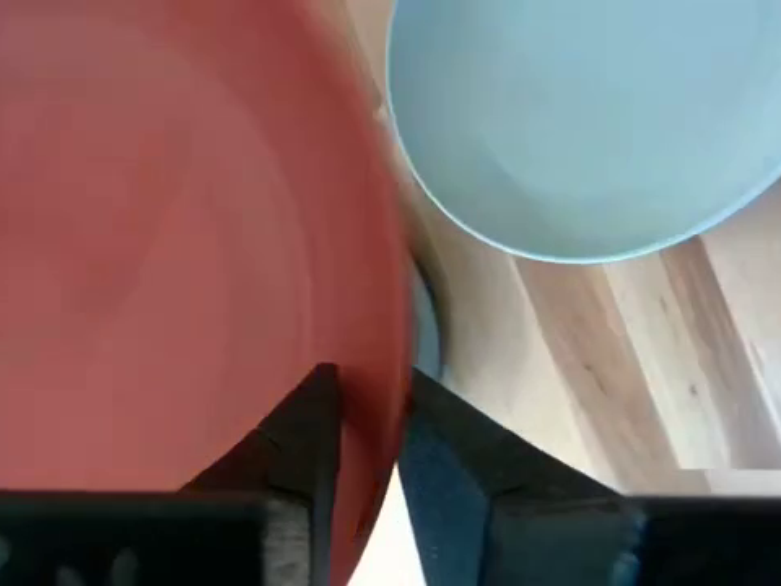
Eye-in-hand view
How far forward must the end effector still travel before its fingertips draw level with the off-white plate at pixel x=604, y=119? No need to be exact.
roughly 166 millimetres
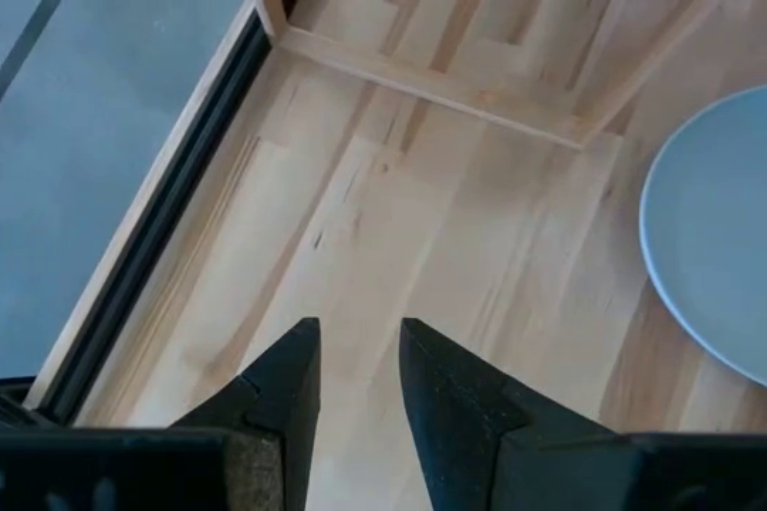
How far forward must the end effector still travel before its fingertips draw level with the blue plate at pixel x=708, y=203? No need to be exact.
roughly 197 millimetres
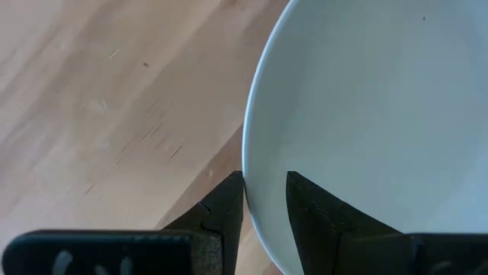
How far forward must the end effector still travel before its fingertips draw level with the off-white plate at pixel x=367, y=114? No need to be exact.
roughly 30 millimetres
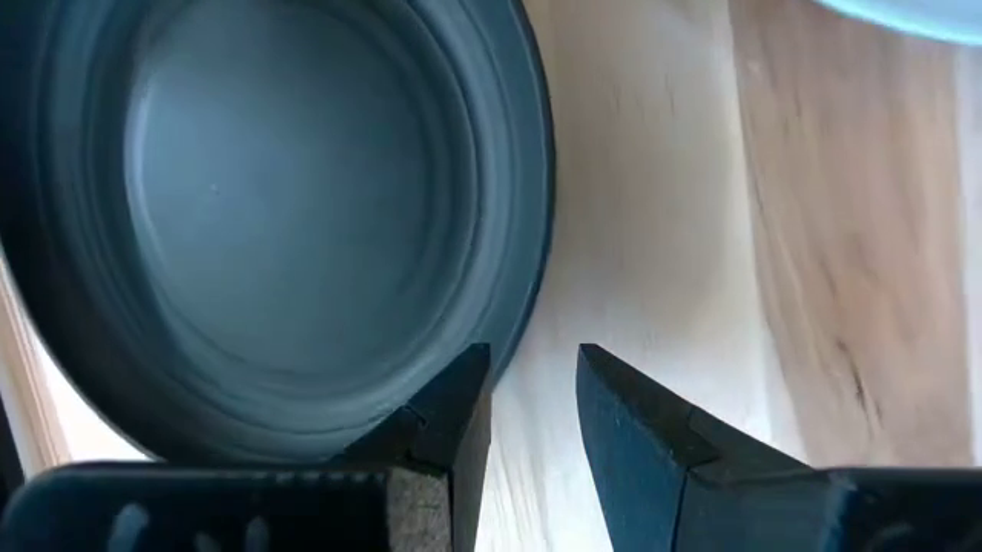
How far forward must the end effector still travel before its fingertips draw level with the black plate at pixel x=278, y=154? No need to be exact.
roughly 65 millimetres
